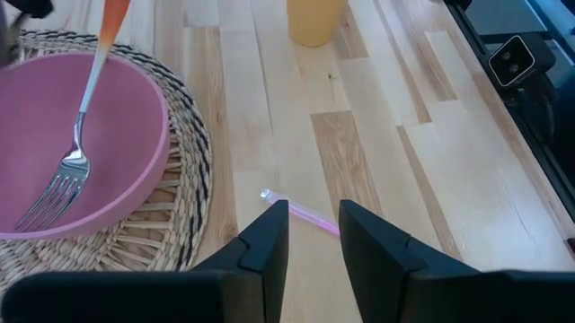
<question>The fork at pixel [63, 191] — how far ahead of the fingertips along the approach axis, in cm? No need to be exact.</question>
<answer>Roughly 10 centimeters ahead of the tips.</answer>
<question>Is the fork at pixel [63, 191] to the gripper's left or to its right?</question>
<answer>Left, no doubt.</answer>
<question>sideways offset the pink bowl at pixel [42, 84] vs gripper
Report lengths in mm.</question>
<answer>Should be 209 millimeters left.</answer>
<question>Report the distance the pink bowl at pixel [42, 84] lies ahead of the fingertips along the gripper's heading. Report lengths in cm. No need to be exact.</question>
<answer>I'd say 14 centimeters.</answer>
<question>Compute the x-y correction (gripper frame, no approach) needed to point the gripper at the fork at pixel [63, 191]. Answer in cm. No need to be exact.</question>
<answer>Go 18 centimeters left and 4 centimeters down.</answer>
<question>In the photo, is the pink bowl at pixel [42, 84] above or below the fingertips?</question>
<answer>The pink bowl at pixel [42, 84] appears above the fingertips in the photo.</answer>
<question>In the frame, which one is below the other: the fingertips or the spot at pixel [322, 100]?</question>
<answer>In the frame, the fingertips are below the spot at pixel [322, 100].</answer>
